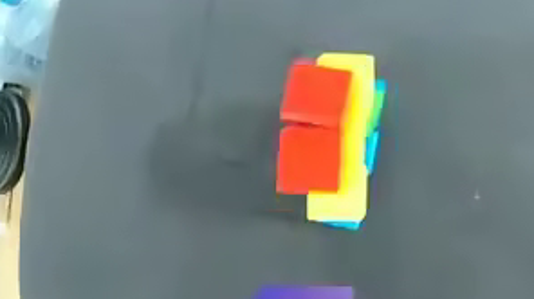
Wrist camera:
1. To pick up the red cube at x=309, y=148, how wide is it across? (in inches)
1.1 in.
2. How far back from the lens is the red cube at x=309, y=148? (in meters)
0.179 m.
